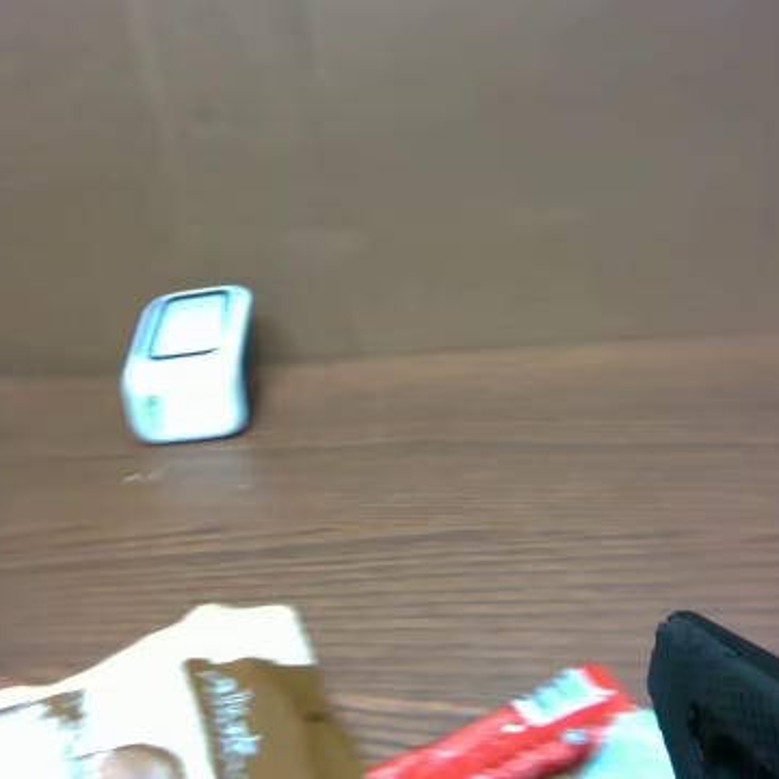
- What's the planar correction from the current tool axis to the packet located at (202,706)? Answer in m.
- Shift 0.047 m to the left and 0.162 m down.
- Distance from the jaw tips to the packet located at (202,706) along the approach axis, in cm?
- Roughly 13.0 cm.
